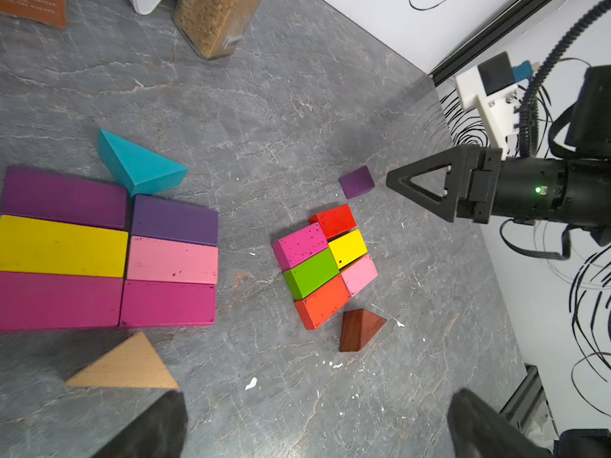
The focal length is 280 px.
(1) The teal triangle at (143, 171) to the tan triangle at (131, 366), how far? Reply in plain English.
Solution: Between the teal triangle at (143, 171) and the tan triangle at (131, 366), the distance is 0.118 metres.
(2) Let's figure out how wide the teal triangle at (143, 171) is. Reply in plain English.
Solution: Side to side, the width of the teal triangle at (143, 171) is about 0.029 metres.
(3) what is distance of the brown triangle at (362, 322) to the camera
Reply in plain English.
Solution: Seen from the camera, the brown triangle at (362, 322) lies at a depth of 0.292 metres.
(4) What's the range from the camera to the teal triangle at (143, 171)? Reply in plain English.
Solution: Looking through the camera, the teal triangle at (143, 171) is about 0.195 metres away.
